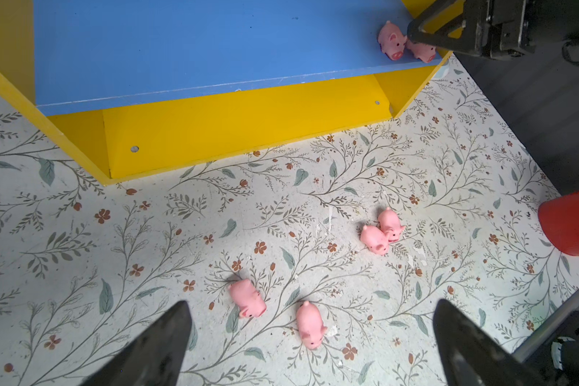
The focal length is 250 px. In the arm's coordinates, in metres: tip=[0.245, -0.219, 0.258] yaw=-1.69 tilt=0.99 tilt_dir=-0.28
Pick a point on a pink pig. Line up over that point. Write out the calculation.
Pink pig: pixel (310, 323)
Spot straight below the gripper: (262, 318)
Offset right in the picture ≈ 0.055 m
Offset up in the picture ≈ -0.005 m
Picture right, in the arm's axes = (cos(yaw), sin(yaw)) = (cos(-1.69), sin(-1.69)) = (-0.119, -0.993)
Picture up, in the arm's axes = (-sin(yaw), cos(yaw)) = (0.993, -0.119)
Move = offset right × picture right + offset up × picture up = 0.055 × (-0.119, -0.993) + (-0.005) × (0.993, -0.119) = (-0.012, -0.054) m
New position = tip + move = (0.245, -0.219) + (-0.012, -0.054) = (0.233, -0.273) m
Length of the move = √((-0.012)² + (-0.054)²) = 0.055 m
Lined up already (within 0.02 m)? 0.055 ≥ 0.02, so no
